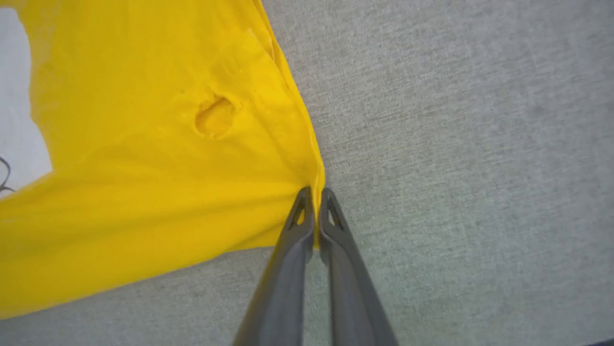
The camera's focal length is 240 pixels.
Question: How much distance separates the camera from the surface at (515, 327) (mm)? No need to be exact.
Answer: Approx. 95 millimeters.

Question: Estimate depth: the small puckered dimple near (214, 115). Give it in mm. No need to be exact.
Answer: Approx. 104 millimeters.

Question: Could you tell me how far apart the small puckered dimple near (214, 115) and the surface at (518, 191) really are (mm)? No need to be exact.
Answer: Approx. 128 millimeters.

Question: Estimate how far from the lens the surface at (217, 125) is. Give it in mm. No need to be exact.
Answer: Approx. 105 millimeters.

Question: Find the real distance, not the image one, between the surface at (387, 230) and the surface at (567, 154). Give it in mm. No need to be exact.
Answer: Approx. 75 millimeters.

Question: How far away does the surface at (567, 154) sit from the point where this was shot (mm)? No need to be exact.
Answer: Approx. 87 millimeters.

